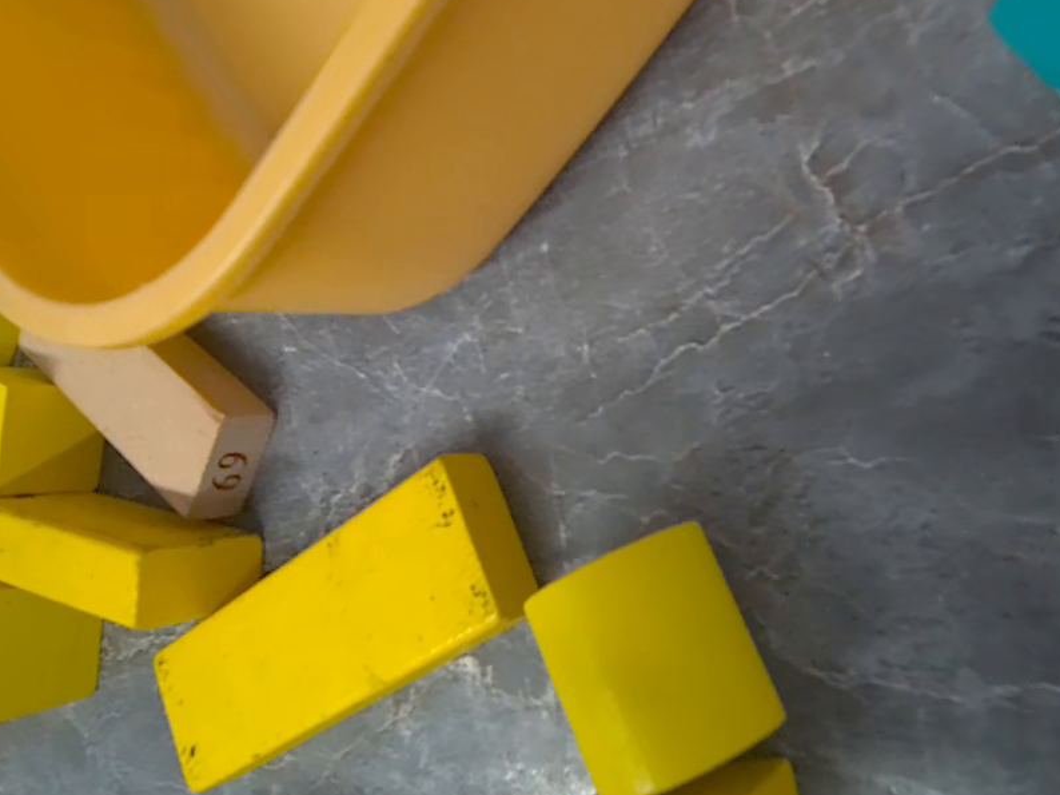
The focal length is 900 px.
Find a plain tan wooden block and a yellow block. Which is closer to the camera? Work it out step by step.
Plain tan wooden block: at (164, 398), depth ~ 19.4 cm
Yellow block: at (414, 583), depth ~ 16.0 cm
Depths: 16.0 < 19.4
Closer: yellow block
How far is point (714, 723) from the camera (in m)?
0.123
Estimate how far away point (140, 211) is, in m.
0.159
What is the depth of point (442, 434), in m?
0.176
